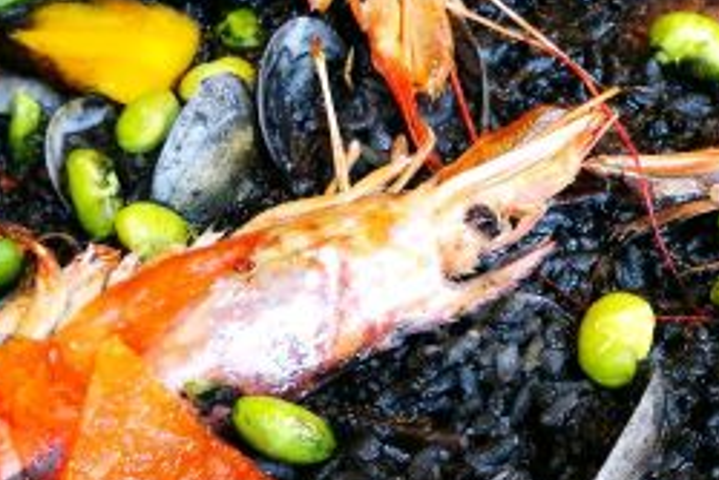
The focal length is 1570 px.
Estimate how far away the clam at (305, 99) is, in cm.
27.3
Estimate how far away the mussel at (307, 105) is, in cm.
27.3
